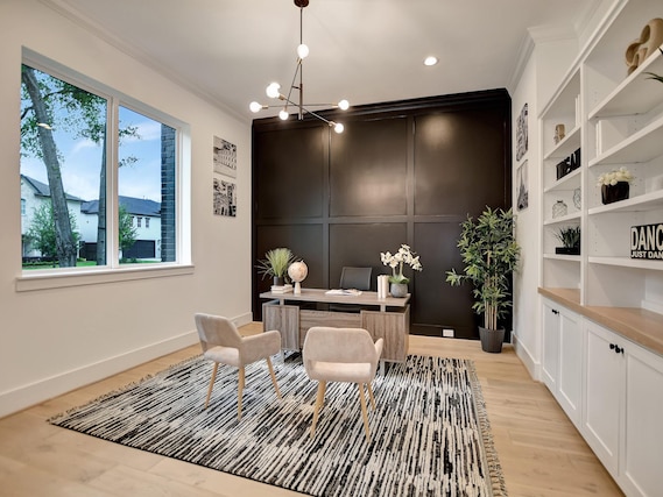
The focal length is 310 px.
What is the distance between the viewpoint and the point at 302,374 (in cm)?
314

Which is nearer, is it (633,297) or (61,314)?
(633,297)

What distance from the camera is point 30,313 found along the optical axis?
103 inches

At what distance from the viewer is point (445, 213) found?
4277 mm

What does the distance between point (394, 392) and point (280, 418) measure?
99cm

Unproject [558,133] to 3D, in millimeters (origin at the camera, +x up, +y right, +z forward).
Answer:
(1024, 2021, 2680)

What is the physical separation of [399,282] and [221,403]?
1.96m

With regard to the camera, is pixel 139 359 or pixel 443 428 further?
pixel 139 359

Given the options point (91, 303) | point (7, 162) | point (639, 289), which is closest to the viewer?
point (639, 289)

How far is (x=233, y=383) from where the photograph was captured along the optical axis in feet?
9.61

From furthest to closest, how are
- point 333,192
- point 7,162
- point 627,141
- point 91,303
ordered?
point 333,192 → point 91,303 → point 7,162 → point 627,141

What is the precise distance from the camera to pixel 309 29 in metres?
2.93

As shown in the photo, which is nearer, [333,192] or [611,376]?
[611,376]

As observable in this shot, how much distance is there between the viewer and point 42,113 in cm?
283

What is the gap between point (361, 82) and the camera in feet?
12.8

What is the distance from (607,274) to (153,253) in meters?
4.37

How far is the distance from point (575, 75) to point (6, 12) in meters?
4.15

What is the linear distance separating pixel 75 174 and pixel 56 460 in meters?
2.38

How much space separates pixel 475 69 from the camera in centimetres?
353

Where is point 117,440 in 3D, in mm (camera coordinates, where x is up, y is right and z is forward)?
(-1248, -1384, 2114)

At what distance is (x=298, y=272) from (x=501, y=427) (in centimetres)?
230

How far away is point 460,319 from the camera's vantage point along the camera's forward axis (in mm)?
4193

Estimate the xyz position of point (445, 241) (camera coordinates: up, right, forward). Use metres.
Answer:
(0.10, 1.60, 4.28)
